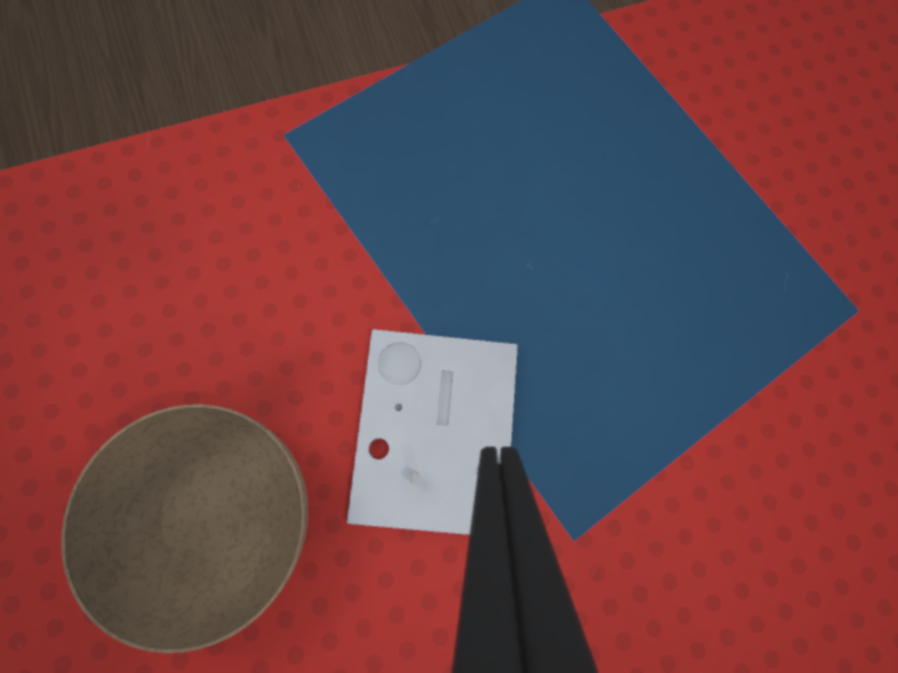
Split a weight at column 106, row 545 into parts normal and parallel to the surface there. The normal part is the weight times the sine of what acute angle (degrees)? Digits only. 26
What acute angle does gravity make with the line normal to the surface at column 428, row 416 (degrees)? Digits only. 0
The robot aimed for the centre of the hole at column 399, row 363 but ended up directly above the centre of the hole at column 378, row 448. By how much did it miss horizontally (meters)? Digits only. 0.052
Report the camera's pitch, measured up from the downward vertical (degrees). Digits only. 13
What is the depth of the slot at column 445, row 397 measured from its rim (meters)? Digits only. 0.003
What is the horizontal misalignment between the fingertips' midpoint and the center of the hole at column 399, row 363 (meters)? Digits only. 0.062
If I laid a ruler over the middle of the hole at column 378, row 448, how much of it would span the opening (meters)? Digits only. 0.013
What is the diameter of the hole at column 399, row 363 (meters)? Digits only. 0.027
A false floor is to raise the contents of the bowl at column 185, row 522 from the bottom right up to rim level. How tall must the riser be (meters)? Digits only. 0.046
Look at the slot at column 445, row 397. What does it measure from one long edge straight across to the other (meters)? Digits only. 0.007
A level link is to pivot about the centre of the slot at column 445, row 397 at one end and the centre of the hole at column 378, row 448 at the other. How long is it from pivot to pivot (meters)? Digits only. 0.049
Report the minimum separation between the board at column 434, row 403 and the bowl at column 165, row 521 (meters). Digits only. 0.026
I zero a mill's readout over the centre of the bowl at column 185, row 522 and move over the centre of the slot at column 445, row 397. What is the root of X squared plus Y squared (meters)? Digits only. 0.144
